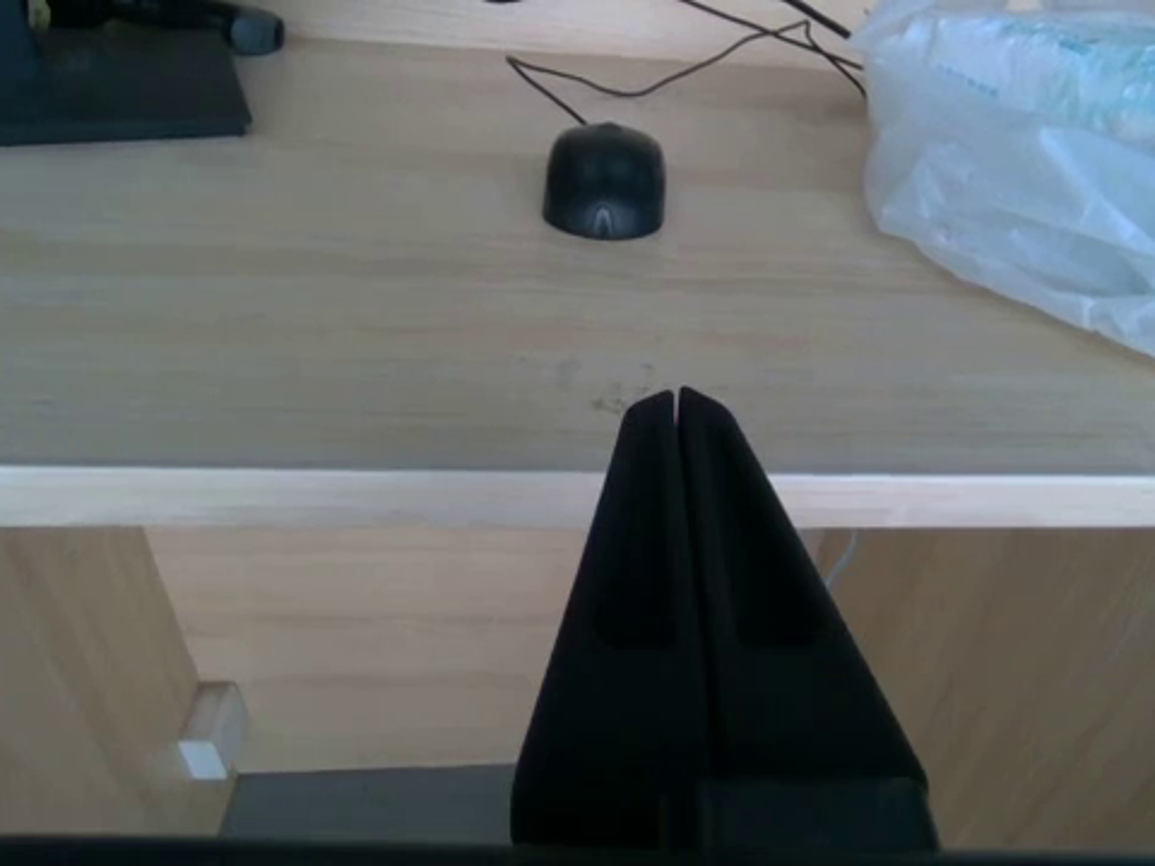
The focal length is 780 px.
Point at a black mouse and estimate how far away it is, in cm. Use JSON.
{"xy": [607, 157], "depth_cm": 33.2}
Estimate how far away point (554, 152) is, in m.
0.34
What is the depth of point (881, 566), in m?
0.76
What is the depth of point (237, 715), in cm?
94.5
